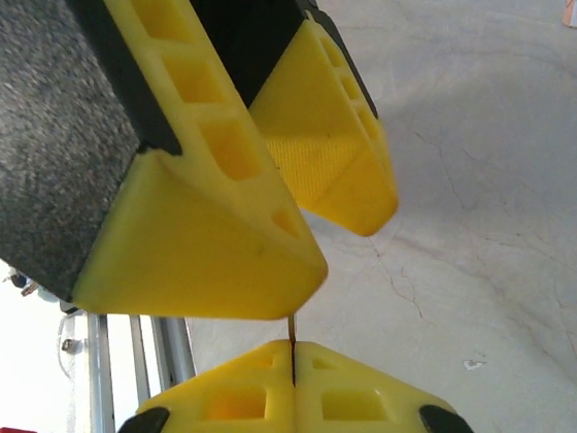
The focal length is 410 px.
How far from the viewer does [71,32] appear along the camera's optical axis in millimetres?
48

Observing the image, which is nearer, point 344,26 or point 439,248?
point 439,248

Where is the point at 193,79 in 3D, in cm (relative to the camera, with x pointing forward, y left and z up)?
(6.5, 1.5, 2.2)

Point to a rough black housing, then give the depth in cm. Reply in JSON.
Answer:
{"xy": [24, 148], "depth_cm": 5.8}

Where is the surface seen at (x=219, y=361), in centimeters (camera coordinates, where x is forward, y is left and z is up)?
(27.8, 4.7, -9.9)

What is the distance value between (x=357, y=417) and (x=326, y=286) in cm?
21.1

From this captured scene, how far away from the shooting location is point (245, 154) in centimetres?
6.7

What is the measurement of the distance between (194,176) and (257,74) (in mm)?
83

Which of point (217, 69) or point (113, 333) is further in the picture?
point (113, 333)

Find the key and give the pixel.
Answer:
(292, 334)

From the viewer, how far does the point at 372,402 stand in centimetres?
7.1

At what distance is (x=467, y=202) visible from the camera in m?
0.282

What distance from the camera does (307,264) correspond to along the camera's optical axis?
6.7cm

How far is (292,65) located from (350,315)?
7.34 inches

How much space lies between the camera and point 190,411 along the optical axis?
0.064m

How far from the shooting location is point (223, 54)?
130 millimetres

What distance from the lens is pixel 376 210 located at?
11.9 cm

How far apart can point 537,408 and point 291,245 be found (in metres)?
0.210

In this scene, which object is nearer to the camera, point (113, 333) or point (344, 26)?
point (113, 333)
